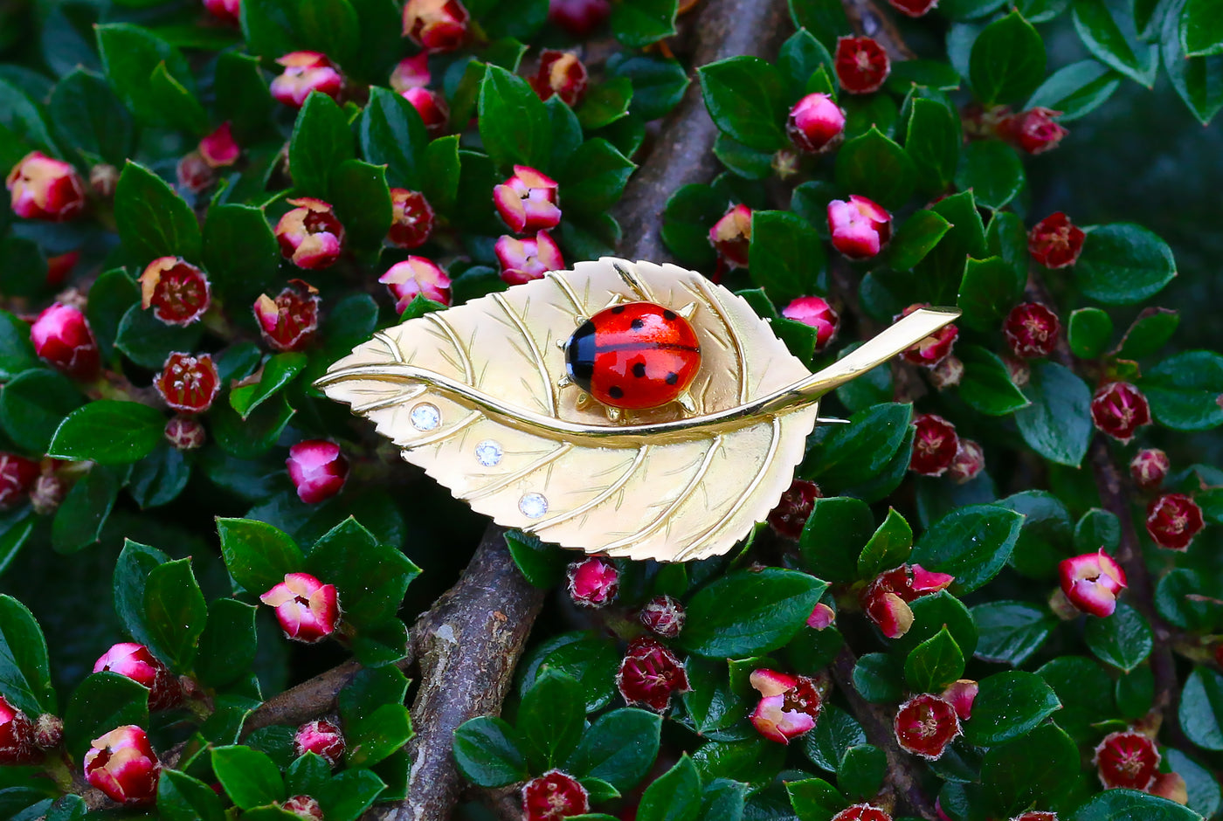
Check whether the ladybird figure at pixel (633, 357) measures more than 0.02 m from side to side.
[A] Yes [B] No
B
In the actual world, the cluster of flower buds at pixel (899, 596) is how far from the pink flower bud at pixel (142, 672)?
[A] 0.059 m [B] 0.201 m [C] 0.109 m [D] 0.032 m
A
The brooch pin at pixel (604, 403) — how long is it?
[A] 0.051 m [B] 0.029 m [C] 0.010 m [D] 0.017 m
A
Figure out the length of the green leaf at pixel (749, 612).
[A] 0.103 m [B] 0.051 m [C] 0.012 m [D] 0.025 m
C
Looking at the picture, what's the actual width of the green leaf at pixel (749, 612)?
0.007 m
